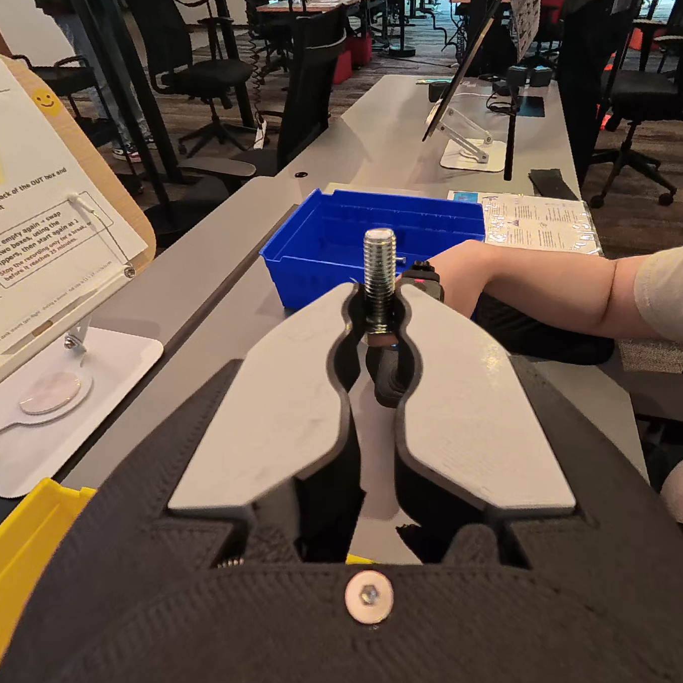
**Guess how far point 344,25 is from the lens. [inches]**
Approximately 50.8 in.

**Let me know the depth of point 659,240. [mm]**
1839 mm.

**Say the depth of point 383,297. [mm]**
I'd estimate 126 mm.

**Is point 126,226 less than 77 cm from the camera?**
Yep.

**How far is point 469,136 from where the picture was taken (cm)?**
The camera is 117.2 cm from point 469,136.

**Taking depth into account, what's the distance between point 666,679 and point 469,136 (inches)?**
Roughly 53.8 in in a straight line.

